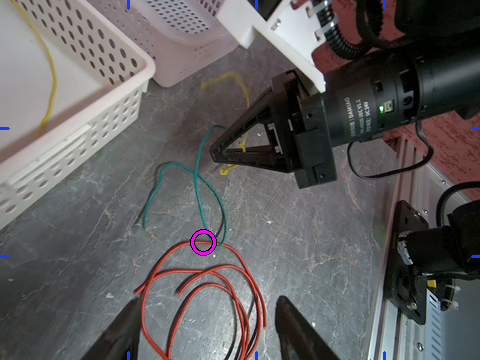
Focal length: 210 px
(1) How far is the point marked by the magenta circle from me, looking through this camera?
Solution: 24.6 cm
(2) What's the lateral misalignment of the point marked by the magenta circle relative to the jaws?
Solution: 0.6 cm to the left
